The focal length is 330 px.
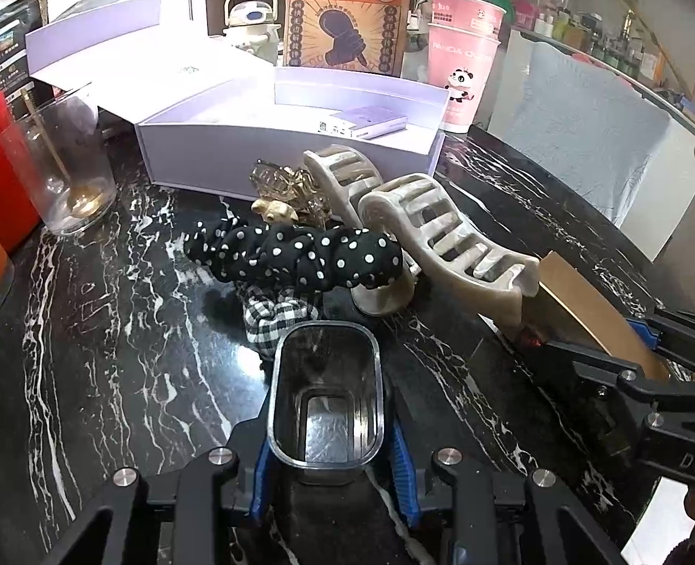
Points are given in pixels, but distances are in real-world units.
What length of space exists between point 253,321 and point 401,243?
0.07 meters

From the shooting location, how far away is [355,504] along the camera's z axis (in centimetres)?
9.9

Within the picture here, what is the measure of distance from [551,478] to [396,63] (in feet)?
1.47

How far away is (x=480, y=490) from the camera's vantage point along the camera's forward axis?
0.06 meters

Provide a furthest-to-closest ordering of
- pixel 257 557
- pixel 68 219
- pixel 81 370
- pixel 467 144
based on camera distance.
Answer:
pixel 467 144
pixel 68 219
pixel 81 370
pixel 257 557

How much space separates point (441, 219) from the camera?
129 millimetres

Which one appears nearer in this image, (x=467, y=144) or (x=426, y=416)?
(x=426, y=416)

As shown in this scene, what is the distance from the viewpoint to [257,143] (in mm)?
185

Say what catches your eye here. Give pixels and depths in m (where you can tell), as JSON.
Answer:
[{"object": "clear tub", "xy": [325, 408]}, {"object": "dotted scrunchie", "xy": [296, 257], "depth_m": 0.122}]

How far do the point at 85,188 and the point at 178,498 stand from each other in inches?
9.40

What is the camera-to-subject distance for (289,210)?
0.518 ft

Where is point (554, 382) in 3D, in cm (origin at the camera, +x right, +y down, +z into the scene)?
(9.6, 4.3, 12.2)

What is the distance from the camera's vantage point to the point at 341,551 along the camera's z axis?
0.09 meters

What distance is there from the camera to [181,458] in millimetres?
103

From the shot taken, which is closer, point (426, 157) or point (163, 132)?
point (426, 157)

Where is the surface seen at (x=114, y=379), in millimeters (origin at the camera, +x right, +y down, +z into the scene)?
(-112, 44, 121)

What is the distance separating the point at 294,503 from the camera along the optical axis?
9.7 cm

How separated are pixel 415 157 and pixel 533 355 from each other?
11.5cm
